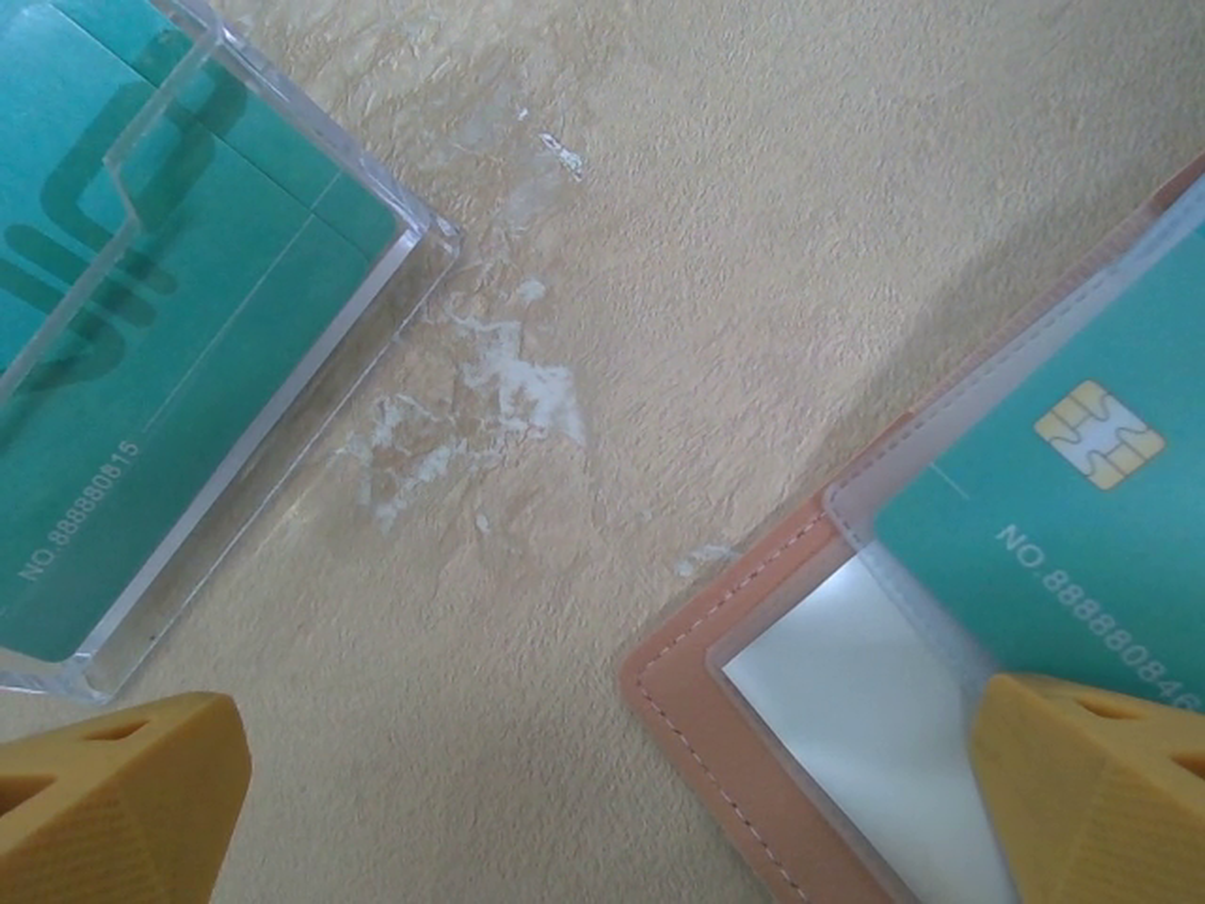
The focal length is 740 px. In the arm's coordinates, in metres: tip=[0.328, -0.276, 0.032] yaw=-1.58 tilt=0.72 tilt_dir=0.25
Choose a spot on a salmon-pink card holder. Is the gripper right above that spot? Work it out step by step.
Salmon-pink card holder: pixel (739, 712)
Spot straight below the gripper: (624, 702)
Offset right in the picture ≈ 0.017 m
Offset up in the picture ≈ -0.001 m
Picture right, in the arm's axes = (cos(yaw), sin(yaw)) = (cos(-1.58), sin(-1.58)) = (-0.009, -1.000)
Picture up, in the arm's axes = (-sin(yaw), cos(yaw)) = (1.000, -0.009)
Move = offset right × picture right + offset up × picture up = 0.017 × (-0.009, -1.000) + (-0.001) × (1.000, -0.009) = (-0.001, -0.017) m
New position = tip + move = (0.328, -0.276) + (-0.001, -0.017) = (0.327, -0.293) m
Length of the move = √((-0.001)² + (-0.017)²) = 0.017 m
Lined up (within 0.02 m)? 0.017 < 0.02, so yes
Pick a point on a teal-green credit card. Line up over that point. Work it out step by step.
Teal-green credit card: pixel (1083, 518)
Spot straight below the gripper: (624, 702)
Offset right in the picture ≈ 0.059 m
Offset up in the picture ≈ 0.024 m
Picture right, in the arm's axes = (cos(yaw), sin(yaw)) = (cos(-1.58), sin(-1.58)) = (-0.009, -1.000)
Picture up, in the arm's axes = (-sin(yaw), cos(yaw)) = (1.000, -0.009)
Move = offset right × picture right + offset up × picture up = 0.059 × (-0.009, -1.000) + 0.024 × (1.000, -0.009) = (0.023, -0.059) m
New position = tip + move = (0.328, -0.276) + (0.023, -0.059) = (0.351, -0.335) m
Length of the move = √(0.023² + (-0.059)²) = 0.063 m
Lined up to begin with (within 0.02 m)? 0.063 ≥ 0.02, so no
